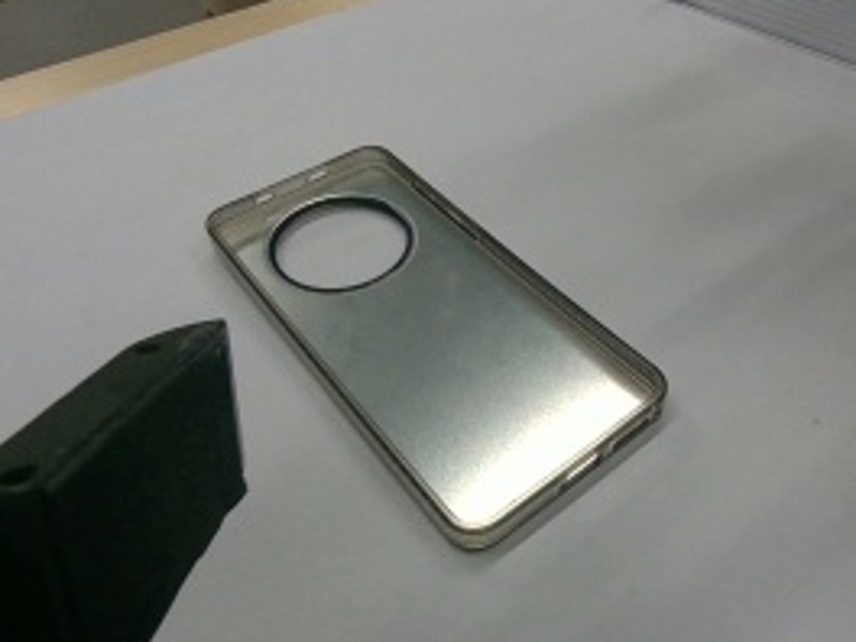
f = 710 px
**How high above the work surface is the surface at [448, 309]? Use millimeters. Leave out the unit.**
0

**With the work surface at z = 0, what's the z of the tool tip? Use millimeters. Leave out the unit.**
89

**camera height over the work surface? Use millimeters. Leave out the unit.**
174

